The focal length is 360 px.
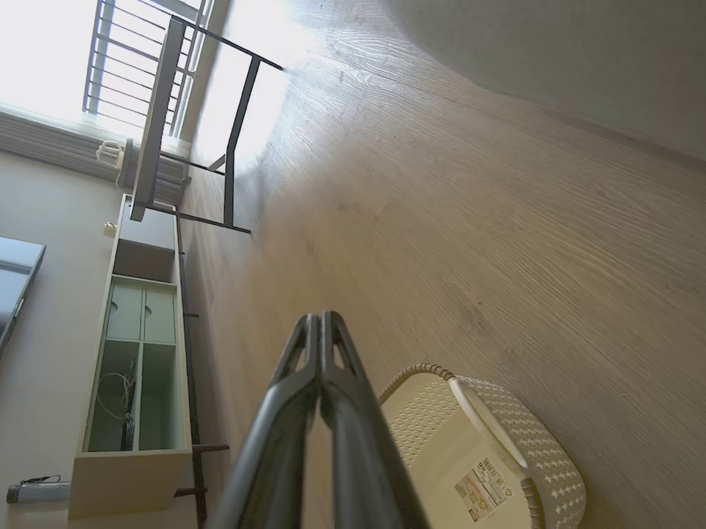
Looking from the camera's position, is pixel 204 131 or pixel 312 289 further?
pixel 204 131

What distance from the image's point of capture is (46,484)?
1.170 metres

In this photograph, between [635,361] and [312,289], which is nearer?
[635,361]

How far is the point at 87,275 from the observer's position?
2035 millimetres

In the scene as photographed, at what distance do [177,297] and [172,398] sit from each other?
20.73 inches

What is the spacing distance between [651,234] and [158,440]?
1.780 m

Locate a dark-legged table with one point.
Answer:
[156, 111]

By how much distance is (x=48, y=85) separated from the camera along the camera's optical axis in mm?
2678

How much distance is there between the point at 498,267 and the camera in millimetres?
555

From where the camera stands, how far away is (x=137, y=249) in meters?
2.014

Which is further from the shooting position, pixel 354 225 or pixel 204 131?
pixel 204 131

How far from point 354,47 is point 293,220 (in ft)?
1.782

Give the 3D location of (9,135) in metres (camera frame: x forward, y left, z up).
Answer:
(2.504, 2.657, 1.007)

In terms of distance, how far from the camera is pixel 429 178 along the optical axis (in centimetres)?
70.4

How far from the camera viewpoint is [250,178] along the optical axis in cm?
165.8

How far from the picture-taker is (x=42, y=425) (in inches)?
51.96

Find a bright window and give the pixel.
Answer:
[9,51]

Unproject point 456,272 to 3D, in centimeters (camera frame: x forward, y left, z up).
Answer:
(61.6, -16.9, -1.4)

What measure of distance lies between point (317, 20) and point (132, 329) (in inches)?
58.49
